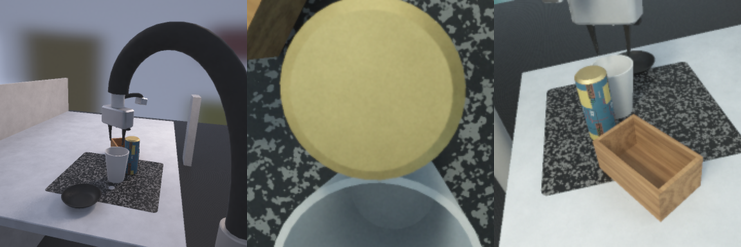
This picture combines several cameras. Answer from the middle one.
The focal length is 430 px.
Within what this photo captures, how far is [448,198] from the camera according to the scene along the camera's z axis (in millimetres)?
156

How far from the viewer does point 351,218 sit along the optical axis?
25.3cm

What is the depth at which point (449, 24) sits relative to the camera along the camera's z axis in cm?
24.3

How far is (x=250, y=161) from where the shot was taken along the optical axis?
27.2cm

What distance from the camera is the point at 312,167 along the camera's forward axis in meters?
0.268

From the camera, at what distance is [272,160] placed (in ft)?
0.886
